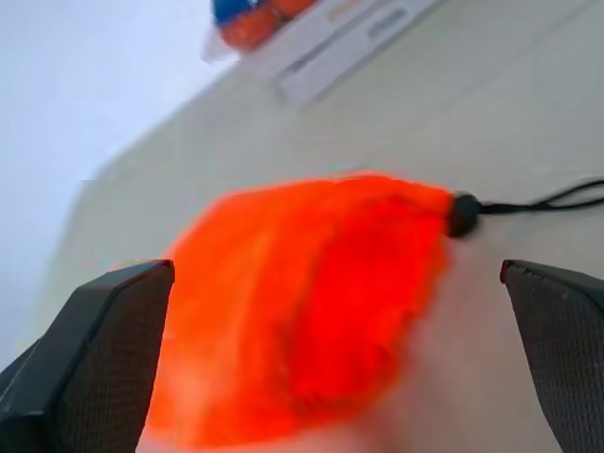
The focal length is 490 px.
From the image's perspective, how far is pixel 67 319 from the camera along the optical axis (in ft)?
0.226

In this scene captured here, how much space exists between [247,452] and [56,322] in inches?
5.25

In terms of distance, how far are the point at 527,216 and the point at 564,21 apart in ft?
0.467

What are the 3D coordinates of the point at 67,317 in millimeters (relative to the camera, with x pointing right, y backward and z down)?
(-34, -70, 13)

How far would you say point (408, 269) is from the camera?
0.189 m

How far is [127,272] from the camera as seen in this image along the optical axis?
0.288ft

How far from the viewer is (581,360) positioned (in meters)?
0.076

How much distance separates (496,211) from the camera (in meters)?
0.199

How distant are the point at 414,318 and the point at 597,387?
112mm

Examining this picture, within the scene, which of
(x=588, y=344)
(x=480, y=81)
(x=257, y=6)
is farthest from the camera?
(x=257, y=6)

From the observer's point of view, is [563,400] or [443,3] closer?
[563,400]

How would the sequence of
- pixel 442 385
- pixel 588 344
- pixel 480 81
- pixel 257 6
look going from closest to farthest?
pixel 588 344, pixel 442 385, pixel 480 81, pixel 257 6

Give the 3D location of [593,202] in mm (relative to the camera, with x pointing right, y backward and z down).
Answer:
(105, -176, -8)

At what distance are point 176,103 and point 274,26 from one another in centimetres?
34.3

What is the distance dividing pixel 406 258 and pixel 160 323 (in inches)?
4.64

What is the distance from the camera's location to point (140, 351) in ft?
0.268

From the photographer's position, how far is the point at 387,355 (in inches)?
6.89

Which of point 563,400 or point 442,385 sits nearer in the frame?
point 563,400

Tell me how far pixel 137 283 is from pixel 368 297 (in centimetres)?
11.5

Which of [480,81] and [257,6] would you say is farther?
[257,6]

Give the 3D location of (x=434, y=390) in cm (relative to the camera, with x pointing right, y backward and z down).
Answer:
(4.3, -15.9, 5.4)

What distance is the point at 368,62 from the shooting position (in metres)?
0.393

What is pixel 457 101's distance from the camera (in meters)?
0.276
